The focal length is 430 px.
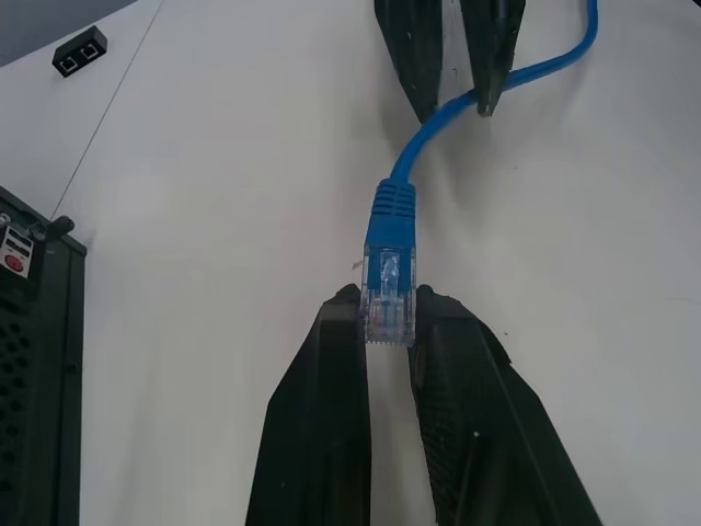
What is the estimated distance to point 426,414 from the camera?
0.077m

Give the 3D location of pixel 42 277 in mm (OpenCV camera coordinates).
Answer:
(-158, 5, 218)

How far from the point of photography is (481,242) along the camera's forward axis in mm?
160

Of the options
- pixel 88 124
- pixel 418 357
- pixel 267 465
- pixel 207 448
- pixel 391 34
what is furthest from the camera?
pixel 88 124

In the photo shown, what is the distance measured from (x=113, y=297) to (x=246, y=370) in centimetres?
10.8

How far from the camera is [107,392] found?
7.66 inches

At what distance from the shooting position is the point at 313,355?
7.4 cm

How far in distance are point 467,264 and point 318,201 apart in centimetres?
8.1

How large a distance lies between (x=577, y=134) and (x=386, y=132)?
0.283ft

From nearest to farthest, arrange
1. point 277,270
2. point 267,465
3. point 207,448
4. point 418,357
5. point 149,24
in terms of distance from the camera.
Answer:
point 267,465 → point 418,357 → point 207,448 → point 277,270 → point 149,24

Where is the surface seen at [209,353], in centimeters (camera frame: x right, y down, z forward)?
(-6.0, 3.6, 18.3)

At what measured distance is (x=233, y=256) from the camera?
0.208 m

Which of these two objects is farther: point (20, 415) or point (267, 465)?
point (20, 415)

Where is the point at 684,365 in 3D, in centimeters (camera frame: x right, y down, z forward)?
(9.0, 2.6, 11.6)

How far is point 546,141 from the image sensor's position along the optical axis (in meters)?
0.175

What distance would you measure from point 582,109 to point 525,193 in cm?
4.9

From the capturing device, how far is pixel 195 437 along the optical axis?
16.4 cm

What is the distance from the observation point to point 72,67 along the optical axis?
18.00 inches

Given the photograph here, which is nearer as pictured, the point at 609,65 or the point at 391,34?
the point at 391,34

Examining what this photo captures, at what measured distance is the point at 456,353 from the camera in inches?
2.83

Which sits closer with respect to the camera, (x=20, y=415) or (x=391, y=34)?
(x=391, y=34)

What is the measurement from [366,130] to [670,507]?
0.187 meters

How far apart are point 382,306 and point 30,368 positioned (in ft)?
0.579
